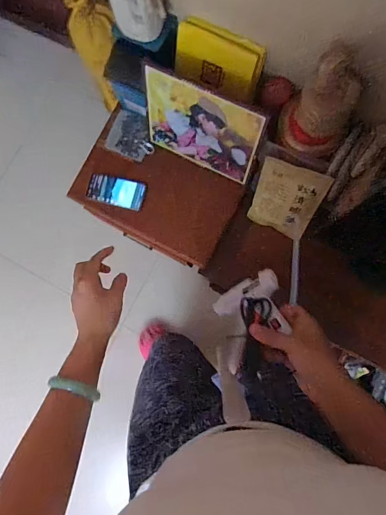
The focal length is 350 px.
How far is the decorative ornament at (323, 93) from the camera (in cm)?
70.7
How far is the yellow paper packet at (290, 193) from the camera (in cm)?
89.8
